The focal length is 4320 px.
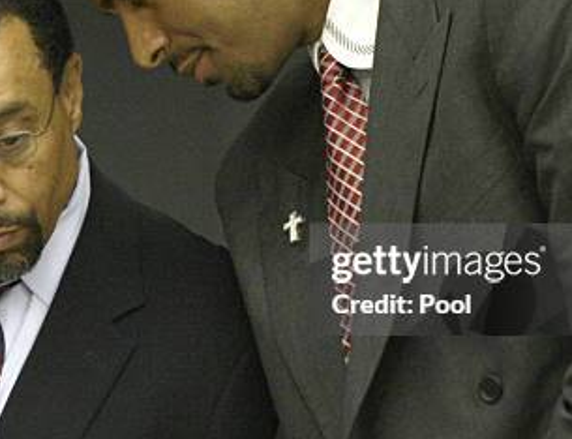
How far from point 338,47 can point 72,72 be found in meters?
0.73

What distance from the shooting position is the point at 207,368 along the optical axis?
16.8 ft

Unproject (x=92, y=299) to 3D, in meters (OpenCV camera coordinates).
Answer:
(-0.23, 0.10, 5.23)

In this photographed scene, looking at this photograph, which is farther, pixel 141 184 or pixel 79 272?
pixel 141 184

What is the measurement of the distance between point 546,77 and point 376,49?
1.25ft

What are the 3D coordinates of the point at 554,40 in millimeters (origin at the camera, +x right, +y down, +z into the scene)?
(262, -175, 4226)

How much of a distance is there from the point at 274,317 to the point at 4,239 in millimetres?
385

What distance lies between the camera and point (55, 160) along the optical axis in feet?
16.9

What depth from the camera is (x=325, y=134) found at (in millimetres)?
5009

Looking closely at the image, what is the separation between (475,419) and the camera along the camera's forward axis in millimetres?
4435

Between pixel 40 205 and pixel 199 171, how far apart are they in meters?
3.84

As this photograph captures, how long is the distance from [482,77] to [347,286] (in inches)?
15.2

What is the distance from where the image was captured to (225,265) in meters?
5.33

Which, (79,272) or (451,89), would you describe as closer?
(451,89)

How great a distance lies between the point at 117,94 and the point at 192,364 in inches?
152

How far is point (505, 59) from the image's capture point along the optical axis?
433 cm

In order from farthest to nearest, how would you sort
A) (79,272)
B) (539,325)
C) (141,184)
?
(141,184) → (79,272) → (539,325)

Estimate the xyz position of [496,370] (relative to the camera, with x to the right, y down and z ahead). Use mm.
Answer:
(216, 155, 4442)

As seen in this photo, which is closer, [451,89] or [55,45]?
[451,89]

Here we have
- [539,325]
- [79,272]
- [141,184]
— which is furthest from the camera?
[141,184]

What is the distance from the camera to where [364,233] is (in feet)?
15.1

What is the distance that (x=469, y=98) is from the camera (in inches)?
175

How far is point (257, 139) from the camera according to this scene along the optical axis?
5.18 meters
